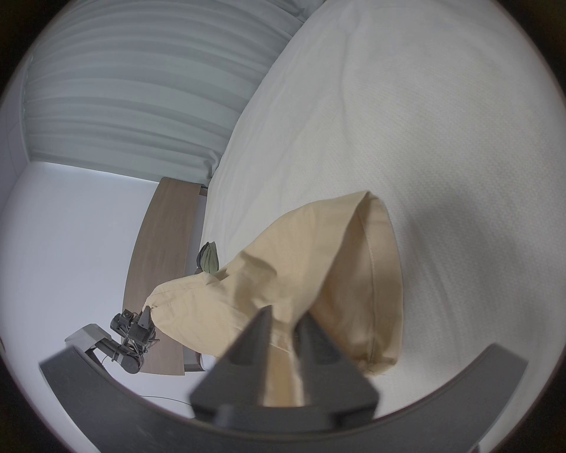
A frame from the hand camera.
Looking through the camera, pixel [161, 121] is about 787 mm away.
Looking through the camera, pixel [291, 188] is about 196 mm away.
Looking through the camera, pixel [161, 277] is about 802 mm away.
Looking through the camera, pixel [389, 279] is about 77 mm away.
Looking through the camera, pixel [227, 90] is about 744 mm away.
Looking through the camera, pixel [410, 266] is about 74 mm away.
